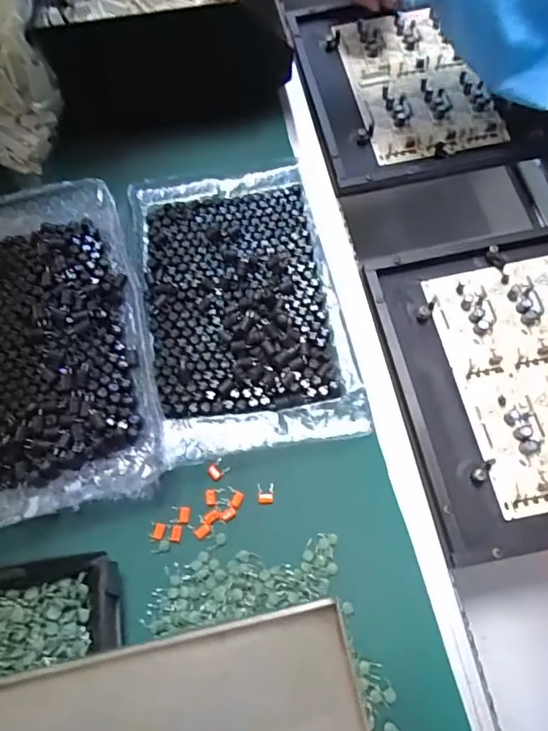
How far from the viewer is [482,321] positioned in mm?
427

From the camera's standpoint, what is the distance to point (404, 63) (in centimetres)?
55.5

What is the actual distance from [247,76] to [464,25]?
202mm

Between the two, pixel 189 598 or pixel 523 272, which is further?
pixel 523 272

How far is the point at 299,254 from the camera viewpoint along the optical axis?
445 mm

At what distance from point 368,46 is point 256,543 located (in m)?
0.54

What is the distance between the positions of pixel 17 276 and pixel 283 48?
325 millimetres

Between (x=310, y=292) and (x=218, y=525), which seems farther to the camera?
(x=310, y=292)

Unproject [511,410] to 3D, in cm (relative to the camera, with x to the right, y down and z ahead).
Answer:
(19.0, 3.6, 40.2)

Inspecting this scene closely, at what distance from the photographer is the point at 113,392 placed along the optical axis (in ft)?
1.25

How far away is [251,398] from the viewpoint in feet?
1.32

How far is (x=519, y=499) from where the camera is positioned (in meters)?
0.38

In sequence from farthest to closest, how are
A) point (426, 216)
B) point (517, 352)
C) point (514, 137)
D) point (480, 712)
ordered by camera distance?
1. point (426, 216)
2. point (514, 137)
3. point (517, 352)
4. point (480, 712)

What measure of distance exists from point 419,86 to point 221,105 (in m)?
0.21

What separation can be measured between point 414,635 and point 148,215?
0.41m

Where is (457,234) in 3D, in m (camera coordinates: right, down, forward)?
(0.230, -0.164, 0.631)

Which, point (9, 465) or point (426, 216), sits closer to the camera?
point (9, 465)

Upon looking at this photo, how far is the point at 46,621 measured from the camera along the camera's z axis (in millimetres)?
302

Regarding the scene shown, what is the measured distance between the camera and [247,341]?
1.331 ft

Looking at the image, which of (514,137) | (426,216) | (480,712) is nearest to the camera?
(480,712)

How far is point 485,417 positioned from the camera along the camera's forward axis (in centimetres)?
40.4

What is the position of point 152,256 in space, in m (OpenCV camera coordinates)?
(-0.110, -0.098, 0.451)

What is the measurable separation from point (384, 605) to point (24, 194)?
1.481 ft
